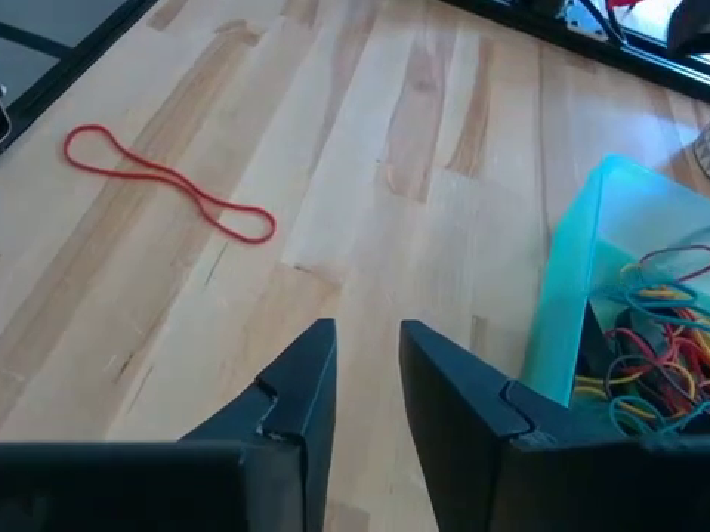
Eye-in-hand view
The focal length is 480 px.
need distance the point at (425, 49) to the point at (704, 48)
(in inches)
Just about 11.5 in.

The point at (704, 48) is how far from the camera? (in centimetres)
Close to 24.0 cm.

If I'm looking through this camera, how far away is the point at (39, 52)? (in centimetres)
Maybe 34.3 cm.

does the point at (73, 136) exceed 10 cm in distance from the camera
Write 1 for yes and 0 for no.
1

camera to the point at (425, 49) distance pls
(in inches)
19.3 in or so.

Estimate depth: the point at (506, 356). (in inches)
It's 12.2 in away.

